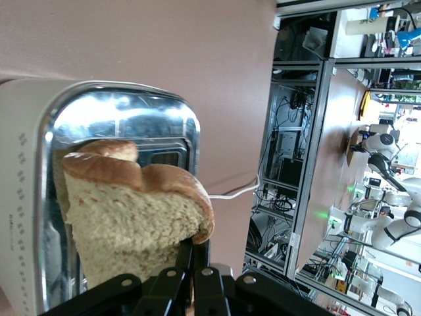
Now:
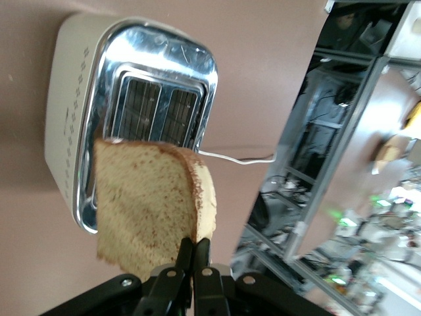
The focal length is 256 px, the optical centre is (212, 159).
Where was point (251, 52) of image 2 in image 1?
[214, 81]
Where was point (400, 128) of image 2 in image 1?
[357, 119]
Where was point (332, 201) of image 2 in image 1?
[316, 203]
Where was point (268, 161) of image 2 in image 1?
[253, 187]
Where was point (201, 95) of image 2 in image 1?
[185, 150]
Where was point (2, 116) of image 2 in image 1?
out of view
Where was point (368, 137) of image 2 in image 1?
[333, 134]
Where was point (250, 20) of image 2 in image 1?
[206, 50]
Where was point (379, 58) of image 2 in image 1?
[326, 62]
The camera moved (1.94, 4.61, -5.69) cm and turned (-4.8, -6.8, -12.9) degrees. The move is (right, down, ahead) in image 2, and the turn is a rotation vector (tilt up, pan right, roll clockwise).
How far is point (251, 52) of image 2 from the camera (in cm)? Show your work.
In image 1: (214, 81)
Lens distortion: small
Corrected for the turn = (214, 81) rotated by (4.8, 6.8, 12.9) degrees = (265, 62)
Shift in x = 265 - 251 = 14 px
Pixels from centre = 265 - 212 = 53 px
Depth = (focal length * move right - pixels from centre * move ahead) / shift = (256 * 1.94 - 53 * (-5.69)) / 14 = (496.64 - (-301.57)) / 14 = 798.21 / 14 = 57.0 cm
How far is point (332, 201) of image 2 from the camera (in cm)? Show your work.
In image 1: (316, 203)
Lens distortion: small
Corrected for the turn = (316, 203) rotated by (4.8, 6.8, 12.9) degrees = (340, 210)
Shift in y = 210 - 201 = 9 px, too small to triangulate
Depth by eye ≈ 150.9 cm
